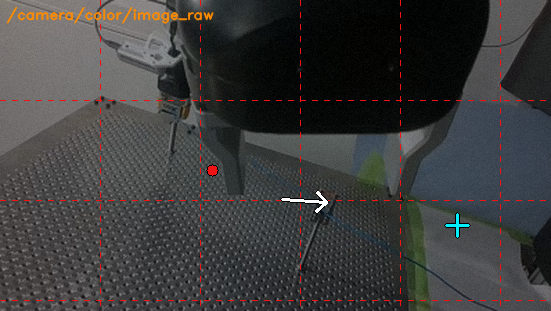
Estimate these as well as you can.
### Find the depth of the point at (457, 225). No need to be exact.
roughly 1005mm

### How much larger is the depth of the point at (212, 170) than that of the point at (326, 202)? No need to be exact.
roughly 262mm

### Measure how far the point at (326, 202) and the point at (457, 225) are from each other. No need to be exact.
roughly 496mm

